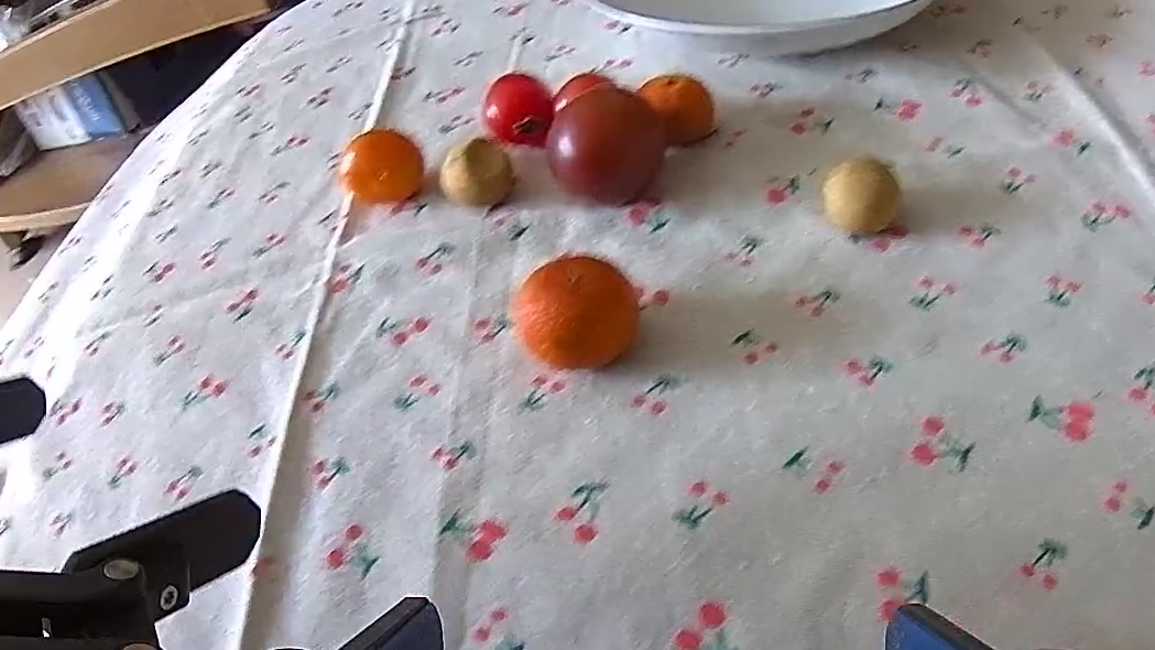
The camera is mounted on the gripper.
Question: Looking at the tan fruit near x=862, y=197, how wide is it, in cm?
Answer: 2.5 cm

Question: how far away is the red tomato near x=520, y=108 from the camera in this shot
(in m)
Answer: It's 0.297 m away.

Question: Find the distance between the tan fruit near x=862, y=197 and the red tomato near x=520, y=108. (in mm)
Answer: The distance is about 139 mm.

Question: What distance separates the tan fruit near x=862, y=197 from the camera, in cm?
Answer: The camera is 24.1 cm from the tan fruit near x=862, y=197.

